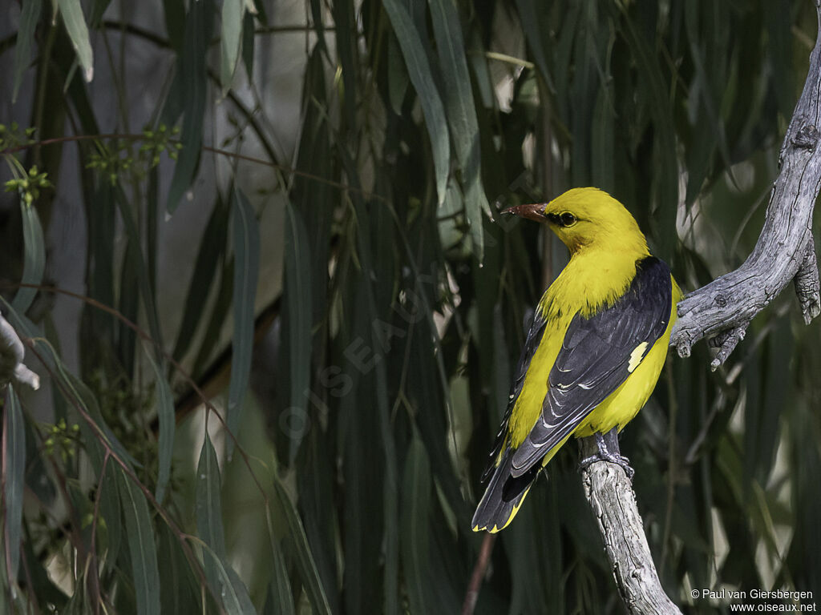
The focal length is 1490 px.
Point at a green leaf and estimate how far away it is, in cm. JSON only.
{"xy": [243, 308], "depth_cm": 92.1}
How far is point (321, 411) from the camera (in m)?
1.053
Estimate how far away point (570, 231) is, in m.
0.809
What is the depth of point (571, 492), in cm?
102.2
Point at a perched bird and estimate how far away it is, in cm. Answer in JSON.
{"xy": [583, 347], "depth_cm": 77.6}
